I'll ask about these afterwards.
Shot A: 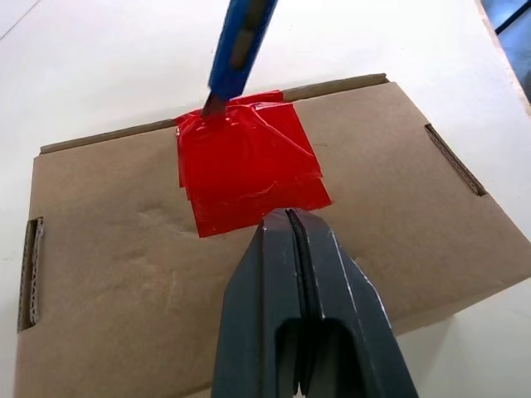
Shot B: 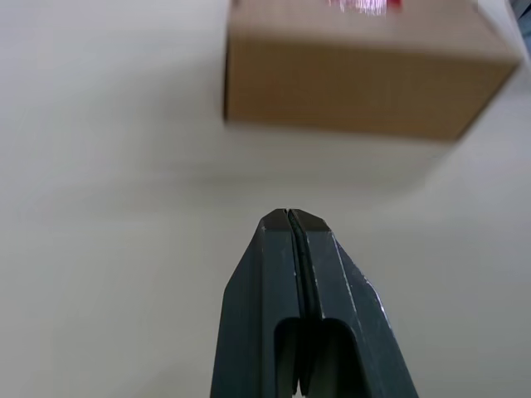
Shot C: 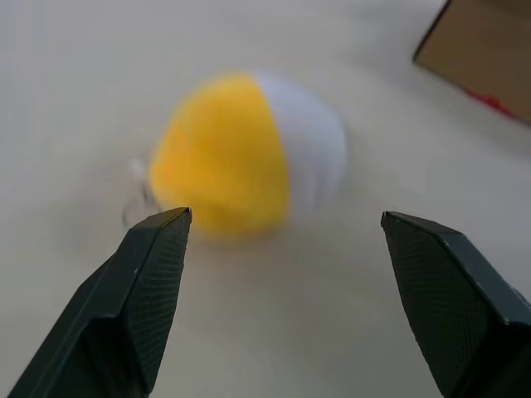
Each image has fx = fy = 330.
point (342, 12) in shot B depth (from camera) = 184 mm
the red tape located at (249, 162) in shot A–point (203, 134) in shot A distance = 23 mm
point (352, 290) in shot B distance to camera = 61 mm
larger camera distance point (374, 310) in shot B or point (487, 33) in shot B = point (487, 33) in shot B
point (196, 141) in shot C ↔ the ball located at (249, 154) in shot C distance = 21 mm
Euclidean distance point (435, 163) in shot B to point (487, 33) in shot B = 78 mm
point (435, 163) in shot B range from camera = 211 mm
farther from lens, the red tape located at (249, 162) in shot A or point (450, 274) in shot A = the red tape located at (249, 162) in shot A
